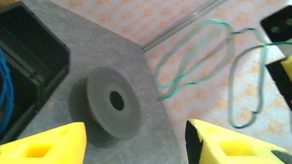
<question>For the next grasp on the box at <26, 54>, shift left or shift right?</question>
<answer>Left!</answer>
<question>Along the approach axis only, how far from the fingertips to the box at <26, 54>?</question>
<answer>About 0.311 m, forward only.</answer>
